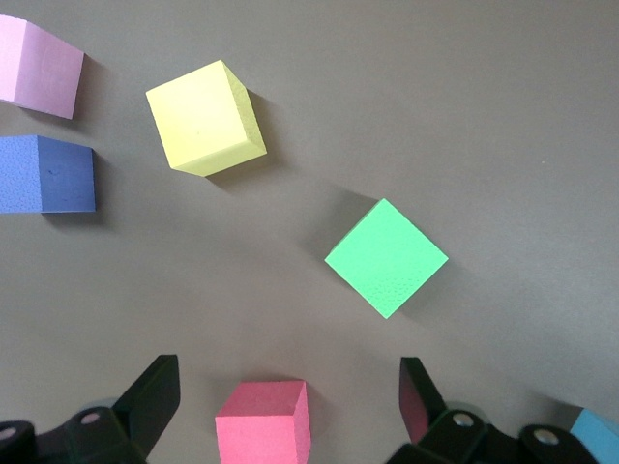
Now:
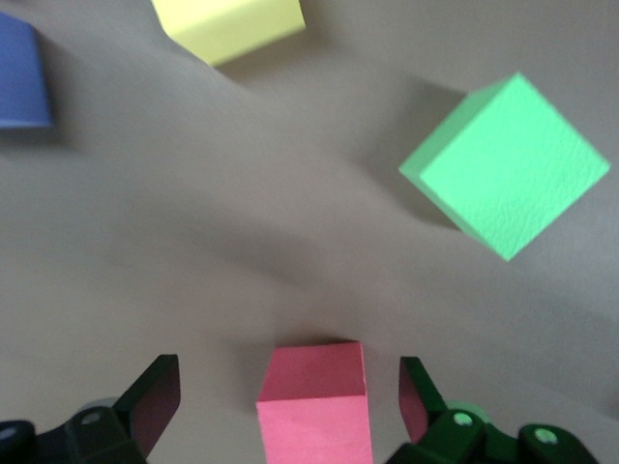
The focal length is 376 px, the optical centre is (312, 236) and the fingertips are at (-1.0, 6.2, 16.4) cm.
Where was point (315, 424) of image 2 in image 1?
[257, 437]
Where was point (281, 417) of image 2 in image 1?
[233, 430]
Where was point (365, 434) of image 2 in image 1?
[292, 447]
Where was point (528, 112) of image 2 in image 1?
[391, 223]
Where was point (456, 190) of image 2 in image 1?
[348, 270]
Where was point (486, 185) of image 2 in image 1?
[368, 267]
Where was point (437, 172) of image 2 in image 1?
[335, 258]
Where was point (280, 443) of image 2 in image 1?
[231, 451]
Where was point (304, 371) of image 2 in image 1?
[255, 397]
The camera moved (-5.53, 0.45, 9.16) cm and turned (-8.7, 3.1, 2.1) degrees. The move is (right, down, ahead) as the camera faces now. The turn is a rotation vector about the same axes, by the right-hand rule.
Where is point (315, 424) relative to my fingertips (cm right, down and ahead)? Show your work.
Same point in image 1: (257, 437)
Lens distortion: small
Corrected for the turn = (257, 437) rotated by (8.7, -3.1, -2.1) degrees = (246, 372)
Shift in x = 246 - 315 = -69 px
Pixels from centre = 246 - 312 = -66 px
Depth = (focal length * move right - pixels from centre * move ahead) / shift = (376 * (-5.53) - (-66) * 9.16) / (-69) = (-2079.28 - (-604.56)) / (-69) = -1474.72 / (-69) = 21.4 cm
Right of the camera = (x - centre x) * depth / focal length = (315 - 312) * 21.4 / 376 = 0.2 cm
Down from the camera = (y - centre y) * depth / focal length = (424 - 236) * 21.4 / 376 = 10.7 cm
Offset = (right, down, depth) - fingertips = (0.2, 10.7, 21.4) - (-1.0, 6.2, 16.4) = (1.2, 4.5, 5.0) cm
Between the fingers? no
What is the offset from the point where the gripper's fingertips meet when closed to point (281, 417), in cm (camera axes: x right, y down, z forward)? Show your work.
Same point in image 1: (233, 430)
Lens distortion: small
Corrected for the turn = (233, 430) rotated by (8.7, -3.1, -2.1) degrees = (223, 367)
Shift in x = 223 - 281 = -58 px
Pixels from centre = 223 - 312 = -89 px
Depth = (focal length * move right - pixels from centre * move ahead) / shift = (376 * (-5.53) - (-89) * 9.16) / (-58) = (-2079.28 - (-815.24)) / (-58) = -1264.04 / (-58) = 21.8 cm
Right of the camera = (x - centre x) * depth / focal length = (281 - 312) * 21.8 / 376 = -1.8 cm
Down from the camera = (y - centre y) * depth / focal length = (417 - 236) * 21.8 / 376 = 10.5 cm
Offset = (right, down, depth) - fingertips = (-1.8, 10.5, 21.8) - (-1.0, 6.2, 16.4) = (-0.8, 4.3, 5.4) cm
Between the fingers? no
